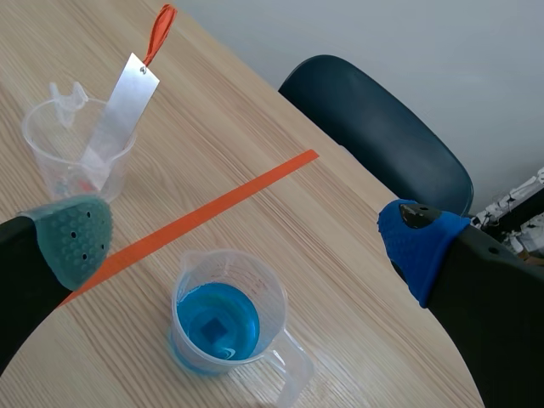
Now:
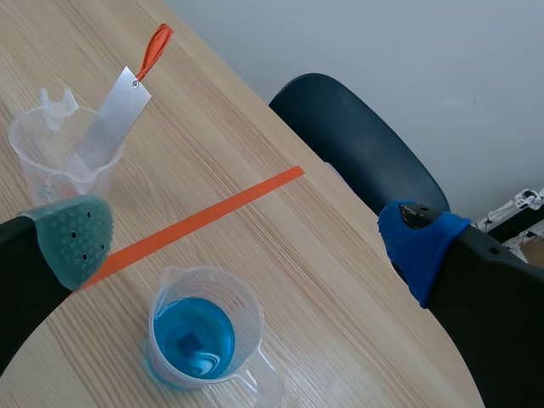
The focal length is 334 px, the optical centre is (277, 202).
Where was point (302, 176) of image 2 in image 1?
[316, 159]
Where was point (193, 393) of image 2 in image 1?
[220, 378]
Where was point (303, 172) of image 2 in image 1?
[317, 156]
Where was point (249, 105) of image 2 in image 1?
[258, 92]
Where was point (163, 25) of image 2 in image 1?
[166, 6]
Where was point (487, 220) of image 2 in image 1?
[509, 198]
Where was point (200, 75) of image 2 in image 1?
[207, 64]
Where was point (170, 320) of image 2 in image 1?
[193, 306]
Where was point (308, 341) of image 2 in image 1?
[333, 323]
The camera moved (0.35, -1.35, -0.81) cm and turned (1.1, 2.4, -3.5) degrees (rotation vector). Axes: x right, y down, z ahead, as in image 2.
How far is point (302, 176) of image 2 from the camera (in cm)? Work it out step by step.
Same point in image 1: (316, 159)
Lens distortion: small
Without the rotation = (316, 159) rotated by (-1.1, -2.4, 3.5) degrees = (304, 168)
Disparity in y = 168 - 176 = -8 px, too small to triangulate
Estimated depth: about 56.8 cm
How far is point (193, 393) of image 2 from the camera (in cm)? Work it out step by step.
Same point in image 1: (220, 378)
Lens distortion: small
Without the rotation = (220, 378) rotated by (-1.1, -2.4, 3.5) degrees = (194, 384)
Disparity in y = 384 - 393 = -9 px, too small to triangulate
Estimated depth: about 30.6 cm
